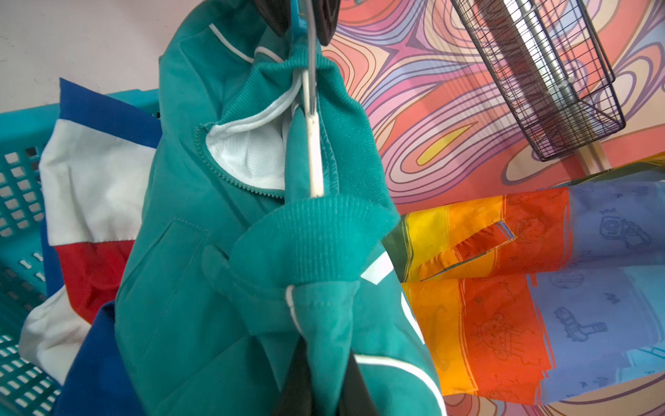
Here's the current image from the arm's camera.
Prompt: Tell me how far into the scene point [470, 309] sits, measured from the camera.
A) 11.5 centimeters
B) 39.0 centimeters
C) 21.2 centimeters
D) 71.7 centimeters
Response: C

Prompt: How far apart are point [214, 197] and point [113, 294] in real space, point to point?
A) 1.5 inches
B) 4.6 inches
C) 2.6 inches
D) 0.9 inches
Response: B

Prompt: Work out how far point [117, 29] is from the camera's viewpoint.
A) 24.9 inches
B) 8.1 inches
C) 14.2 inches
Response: C

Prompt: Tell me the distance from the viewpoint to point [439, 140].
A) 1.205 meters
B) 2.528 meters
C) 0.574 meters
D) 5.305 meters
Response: C

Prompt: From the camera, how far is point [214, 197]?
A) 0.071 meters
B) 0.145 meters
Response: B

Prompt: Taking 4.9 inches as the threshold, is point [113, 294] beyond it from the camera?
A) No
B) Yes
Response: B

